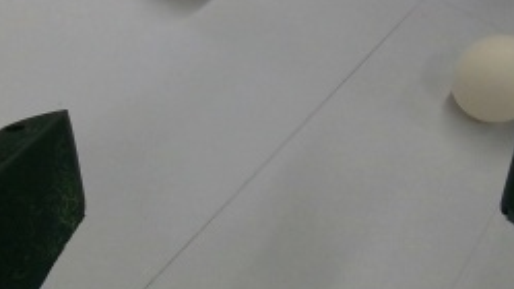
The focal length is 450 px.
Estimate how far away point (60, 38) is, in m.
0.236
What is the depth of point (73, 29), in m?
0.239
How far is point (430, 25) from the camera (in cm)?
25.7
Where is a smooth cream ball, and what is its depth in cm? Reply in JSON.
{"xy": [502, 71], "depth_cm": 19.3}
